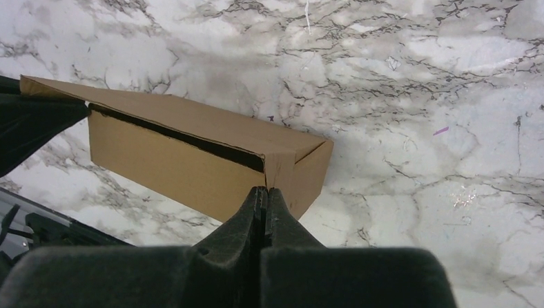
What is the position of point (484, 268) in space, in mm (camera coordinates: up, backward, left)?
(-95, -241, -177)

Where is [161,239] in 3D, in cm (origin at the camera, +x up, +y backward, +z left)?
(-10.8, -38.0, 14.0)

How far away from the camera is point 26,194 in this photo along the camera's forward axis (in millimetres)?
473

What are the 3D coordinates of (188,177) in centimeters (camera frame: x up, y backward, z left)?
(-1.5, -20.1, 5.6)

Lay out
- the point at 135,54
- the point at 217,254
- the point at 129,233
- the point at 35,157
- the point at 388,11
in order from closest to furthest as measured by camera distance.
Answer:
the point at 217,254 < the point at 388,11 < the point at 135,54 < the point at 129,233 < the point at 35,157

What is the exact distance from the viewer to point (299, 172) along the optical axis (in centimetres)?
19.8

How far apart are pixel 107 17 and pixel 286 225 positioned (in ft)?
1.14

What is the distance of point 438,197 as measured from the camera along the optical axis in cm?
24.3

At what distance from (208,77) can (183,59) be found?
34mm

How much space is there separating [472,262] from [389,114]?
14.2 centimetres

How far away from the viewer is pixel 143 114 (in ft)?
0.65

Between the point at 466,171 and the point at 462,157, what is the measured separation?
0.038ft

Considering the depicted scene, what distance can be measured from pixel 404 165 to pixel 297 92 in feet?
0.36

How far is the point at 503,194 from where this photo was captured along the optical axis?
0.22 metres

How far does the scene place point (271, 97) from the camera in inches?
11.01

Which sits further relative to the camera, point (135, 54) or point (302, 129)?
point (135, 54)

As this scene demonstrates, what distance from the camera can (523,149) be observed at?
0.699 feet

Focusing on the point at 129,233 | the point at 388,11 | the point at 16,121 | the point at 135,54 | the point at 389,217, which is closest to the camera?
the point at 16,121

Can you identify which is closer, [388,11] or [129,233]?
[388,11]

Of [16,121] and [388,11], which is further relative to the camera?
[388,11]

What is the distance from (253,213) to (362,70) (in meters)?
0.18

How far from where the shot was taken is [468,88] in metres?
0.22

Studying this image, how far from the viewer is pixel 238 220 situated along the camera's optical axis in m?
0.10
